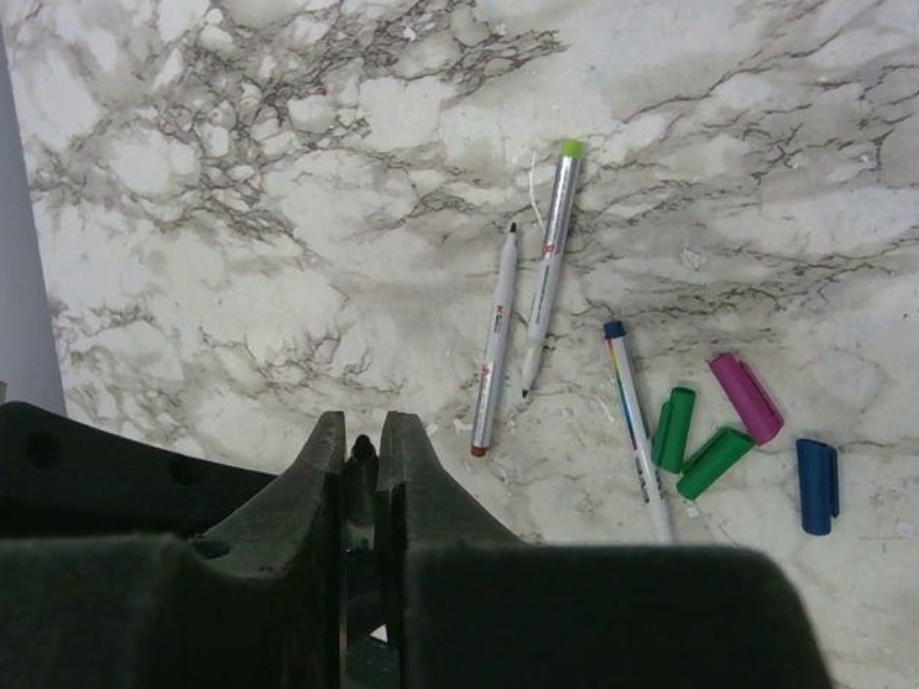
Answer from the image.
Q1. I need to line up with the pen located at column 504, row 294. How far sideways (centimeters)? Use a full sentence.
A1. Measured sideways from the fingers, the position of the pen located at column 504, row 294 is 6.2 cm to the right.

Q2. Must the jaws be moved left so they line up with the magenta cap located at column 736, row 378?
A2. no

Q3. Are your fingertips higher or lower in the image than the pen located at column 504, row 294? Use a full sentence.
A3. In the image, the fingertips appear lower than the pen located at column 504, row 294.

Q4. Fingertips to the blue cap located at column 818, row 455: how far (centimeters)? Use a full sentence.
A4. The separation between the fingertips and the blue cap located at column 818, row 455 measures 21.8 cm.

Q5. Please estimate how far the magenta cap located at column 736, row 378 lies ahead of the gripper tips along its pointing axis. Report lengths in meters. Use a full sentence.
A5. The magenta cap located at column 736, row 378 lies ahead of the gripper tips, along the gripper axis, by 0.084 m.

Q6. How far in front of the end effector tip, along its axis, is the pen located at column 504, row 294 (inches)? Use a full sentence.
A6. Moving straight along its axis, the tool tip reaches the level of the pen located at column 504, row 294 after 6.0 in.

